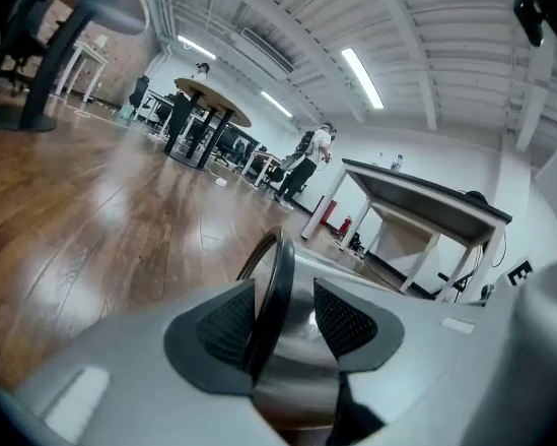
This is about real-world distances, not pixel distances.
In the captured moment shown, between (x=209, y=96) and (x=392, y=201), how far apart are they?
209.3cm

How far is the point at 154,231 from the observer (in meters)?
0.386

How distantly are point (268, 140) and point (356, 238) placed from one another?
4.455 meters

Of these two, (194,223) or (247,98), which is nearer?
(194,223)

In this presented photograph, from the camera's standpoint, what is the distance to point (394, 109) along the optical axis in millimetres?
2236

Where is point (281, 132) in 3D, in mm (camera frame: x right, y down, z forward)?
(92, -3295, 4995)

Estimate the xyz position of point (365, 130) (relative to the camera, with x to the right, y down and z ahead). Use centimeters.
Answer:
(211.1, -219.2, 295.3)

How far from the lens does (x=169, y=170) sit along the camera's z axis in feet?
3.079

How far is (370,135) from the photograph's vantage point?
283.9 cm

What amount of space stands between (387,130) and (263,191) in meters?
3.054

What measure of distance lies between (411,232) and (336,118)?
376.8 centimetres

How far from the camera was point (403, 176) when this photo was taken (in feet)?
2.488

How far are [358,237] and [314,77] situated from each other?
382.7cm

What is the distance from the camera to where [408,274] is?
1944 mm

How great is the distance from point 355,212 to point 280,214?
6.449 feet

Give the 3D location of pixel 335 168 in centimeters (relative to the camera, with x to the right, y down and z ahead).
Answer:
(142.2, -135.5, 350.2)

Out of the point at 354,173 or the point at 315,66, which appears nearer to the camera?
the point at 354,173

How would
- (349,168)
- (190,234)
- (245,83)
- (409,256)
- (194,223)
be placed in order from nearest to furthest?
(190,234) < (194,223) < (349,168) < (409,256) < (245,83)

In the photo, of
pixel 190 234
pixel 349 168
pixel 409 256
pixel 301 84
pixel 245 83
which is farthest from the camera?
pixel 245 83

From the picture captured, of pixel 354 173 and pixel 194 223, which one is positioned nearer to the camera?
pixel 194 223

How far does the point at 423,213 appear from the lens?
38.82 inches

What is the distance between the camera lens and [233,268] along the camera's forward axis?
18.19 inches

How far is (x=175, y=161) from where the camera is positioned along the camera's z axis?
1.244 metres
